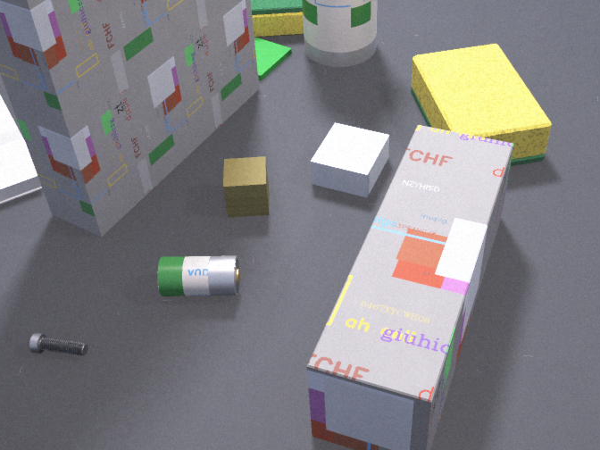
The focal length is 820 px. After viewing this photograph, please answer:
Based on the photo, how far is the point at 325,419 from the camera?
444 millimetres

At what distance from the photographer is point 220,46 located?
0.635 metres

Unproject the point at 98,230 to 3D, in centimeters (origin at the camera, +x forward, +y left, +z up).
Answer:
(58.3, 14.3, -0.4)

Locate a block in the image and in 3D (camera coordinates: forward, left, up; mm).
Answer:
(245, 187), at (575, 38, 27)

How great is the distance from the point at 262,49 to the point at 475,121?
0.231 metres

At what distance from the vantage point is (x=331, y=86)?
0.706 meters

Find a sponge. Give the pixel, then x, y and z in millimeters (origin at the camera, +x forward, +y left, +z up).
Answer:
[480,99], at (622, -139, 96)

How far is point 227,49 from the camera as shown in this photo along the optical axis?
0.643 metres

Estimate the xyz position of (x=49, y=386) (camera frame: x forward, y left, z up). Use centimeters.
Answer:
(49.8, 15.2, -9.8)

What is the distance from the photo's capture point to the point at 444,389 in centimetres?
44.9

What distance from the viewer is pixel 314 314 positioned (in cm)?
52.7

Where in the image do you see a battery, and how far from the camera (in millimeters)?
(198, 276), 525 millimeters

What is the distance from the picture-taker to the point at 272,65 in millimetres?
725

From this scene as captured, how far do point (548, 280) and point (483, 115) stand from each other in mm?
141

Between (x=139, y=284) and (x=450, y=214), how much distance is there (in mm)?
214

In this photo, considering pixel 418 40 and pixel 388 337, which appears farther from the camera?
pixel 418 40

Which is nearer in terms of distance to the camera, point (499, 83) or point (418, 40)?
point (499, 83)

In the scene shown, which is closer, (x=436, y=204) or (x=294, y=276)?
(x=436, y=204)

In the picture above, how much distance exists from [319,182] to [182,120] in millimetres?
115

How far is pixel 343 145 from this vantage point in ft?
2.010
